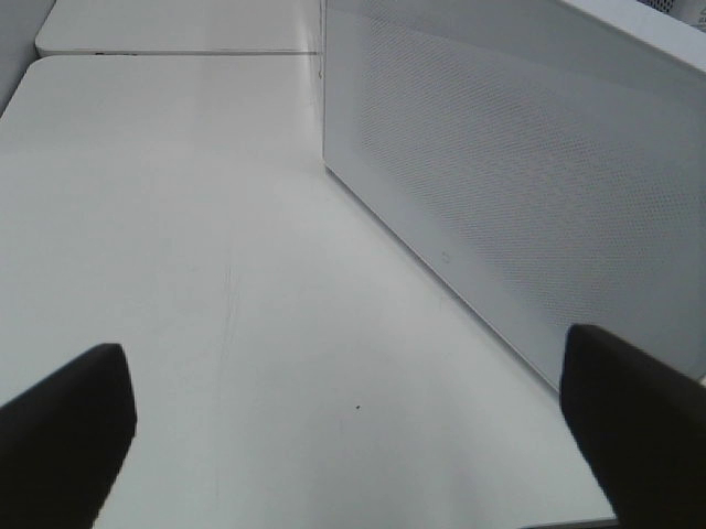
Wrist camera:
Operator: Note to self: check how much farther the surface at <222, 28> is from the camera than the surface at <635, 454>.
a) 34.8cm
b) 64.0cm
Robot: b
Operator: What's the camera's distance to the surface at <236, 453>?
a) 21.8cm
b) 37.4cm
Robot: b
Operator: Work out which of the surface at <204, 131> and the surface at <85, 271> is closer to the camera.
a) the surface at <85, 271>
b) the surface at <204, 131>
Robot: a
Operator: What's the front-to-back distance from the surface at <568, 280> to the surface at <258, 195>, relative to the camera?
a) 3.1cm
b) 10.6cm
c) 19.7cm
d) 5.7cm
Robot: c
